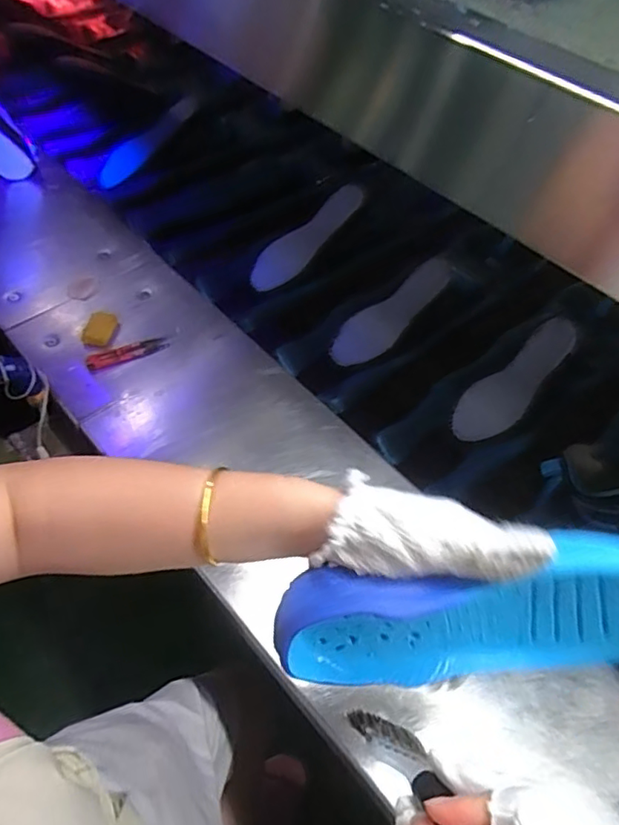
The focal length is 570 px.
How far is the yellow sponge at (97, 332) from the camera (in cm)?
73.7
